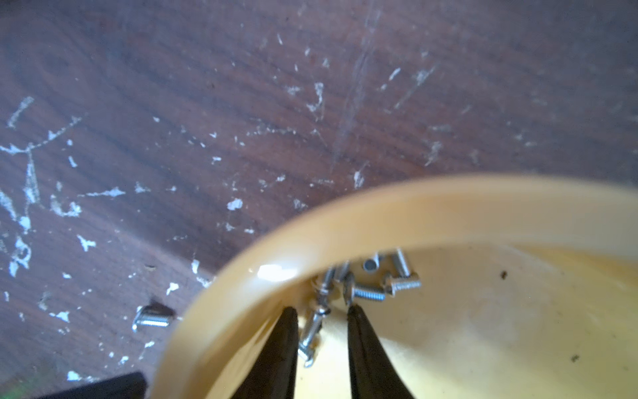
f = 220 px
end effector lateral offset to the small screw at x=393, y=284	Right: 29 millimeters.
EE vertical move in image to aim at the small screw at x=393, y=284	Up.
